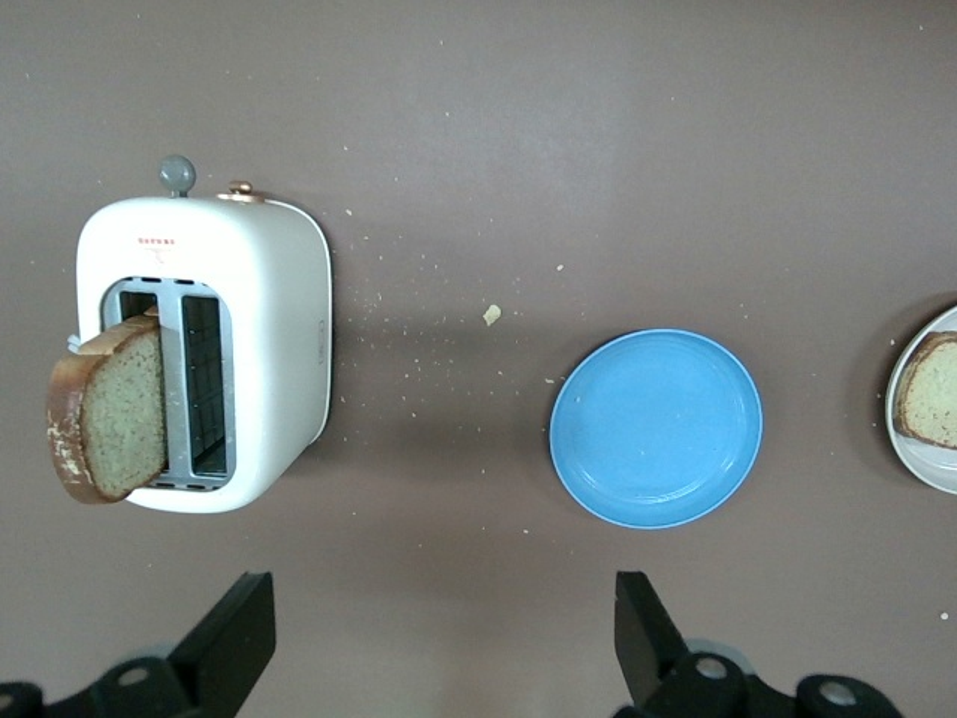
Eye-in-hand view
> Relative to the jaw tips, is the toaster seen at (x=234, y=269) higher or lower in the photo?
Higher.
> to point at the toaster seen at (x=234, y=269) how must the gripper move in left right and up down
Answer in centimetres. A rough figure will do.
Left: 15 cm; up: 11 cm.
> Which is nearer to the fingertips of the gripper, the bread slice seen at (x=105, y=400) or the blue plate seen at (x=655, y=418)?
The bread slice.
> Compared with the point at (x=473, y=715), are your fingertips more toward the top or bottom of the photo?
Top.
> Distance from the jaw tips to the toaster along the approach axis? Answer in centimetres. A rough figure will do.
22 cm.
